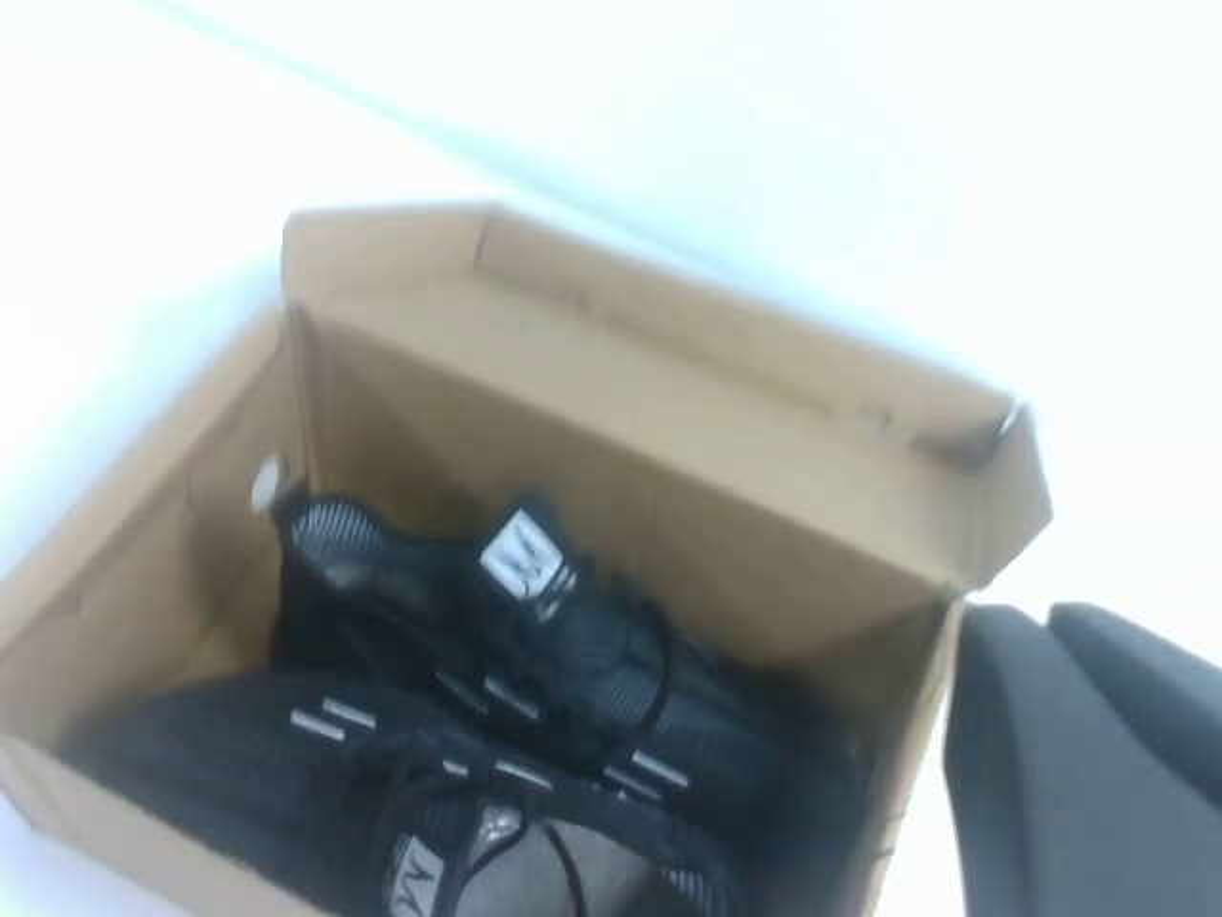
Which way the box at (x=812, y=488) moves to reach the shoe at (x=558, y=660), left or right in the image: left.
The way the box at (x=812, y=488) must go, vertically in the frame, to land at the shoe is down.
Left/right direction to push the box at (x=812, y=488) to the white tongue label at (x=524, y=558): left.
